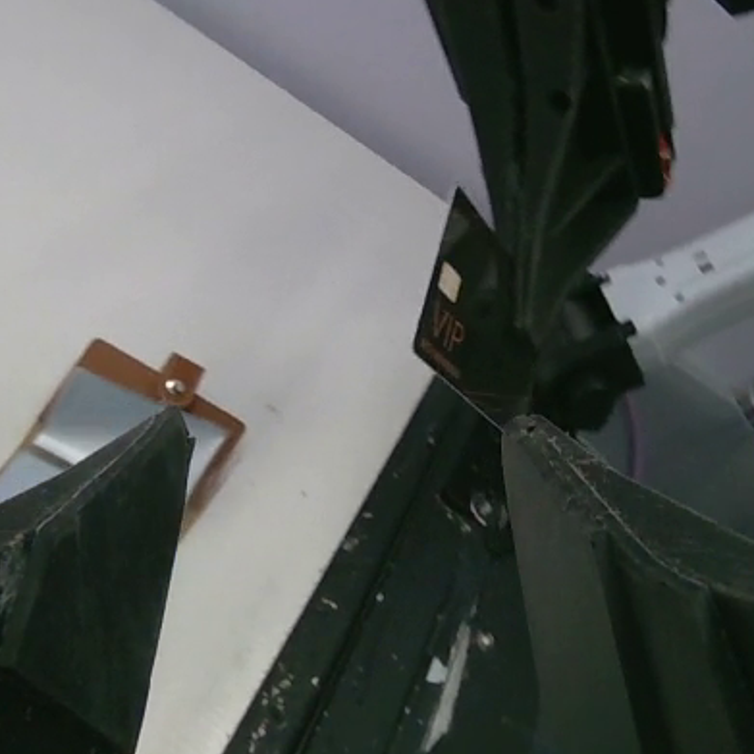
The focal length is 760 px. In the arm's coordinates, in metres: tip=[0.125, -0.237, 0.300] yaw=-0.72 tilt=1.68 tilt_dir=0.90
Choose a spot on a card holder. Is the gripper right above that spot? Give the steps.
Card holder: at (110, 394)
Spot straight below the gripper: below the picture
Gap right in the picture ≈ -0.046 m
Gap up in the picture ≈ 0.184 m
Picture right, in the arm's axes = (cos(yaw), sin(yaw)) = (cos(-0.72), sin(-0.72)) = (0.752, -0.659)
Picture up, in the arm's axes = (-sin(yaw), cos(yaw)) = (0.659, 0.752)
Move = gap right × picture right + gap up × picture up = -0.046 × (0.752, -0.659) + 0.184 × (0.659, 0.752) = (0.087, 0.169) m
Target = tip + move = (0.125, -0.237) + (0.087, 0.169) = (0.212, -0.068) m
Distance to move = √(0.087² + 0.169²) = 0.190 m
Lined up (within 0.02 m)? 0.190 ≥ 0.02, so no
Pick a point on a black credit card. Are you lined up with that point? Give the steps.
Black credit card: at (469, 342)
Spot straight below the gripper: below the picture
Gap right in the picture ≈ 0.049 m
Gap up in the picture ≈ 0.073 m
Picture right, in the arm's axes = (cos(yaw), sin(yaw)) = (cos(-0.72), sin(-0.72)) = (0.752, -0.659)
Picture up, in the arm's axes = (-sin(yaw), cos(yaw)) = (0.659, 0.752)
Move = gap right × picture right + gap up × picture up = 0.049 × (0.752, -0.659) + 0.073 × (0.659, 0.752) = (0.085, 0.023) m
Target = tip + move = (0.125, -0.237) + (0.085, 0.023) = (0.210, -0.214) m
Distance to move = √(0.085² + 0.023²) = 0.088 m
Lined up (within 0.02 m)? 0.088 ≥ 0.02, so no
